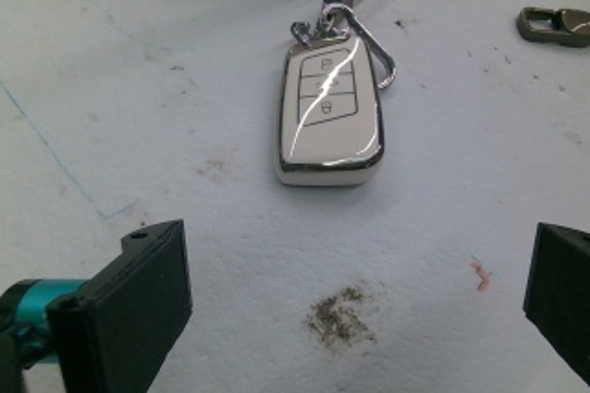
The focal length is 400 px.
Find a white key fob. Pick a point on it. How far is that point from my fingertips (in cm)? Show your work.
Where the fingertips would meet: pixel (352, 246), depth ≈ 11.4 cm
White key fob: pixel (329, 149), depth ≈ 14.5 cm
Ahead = object depth − fingertip depth = 14.5 − 11.4 = 3.1 cm
Right of the fingertips ≈ -0.5 cm
Down from the fingertips ≈ -3.3 cm
Total distance = √(ahead² + right² + down²) = √(3.1² + (-0.5)² + (-3.3)²) = 4.6 cm
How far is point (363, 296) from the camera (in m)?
0.140
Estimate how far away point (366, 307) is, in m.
0.138
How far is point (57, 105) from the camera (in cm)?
15.9
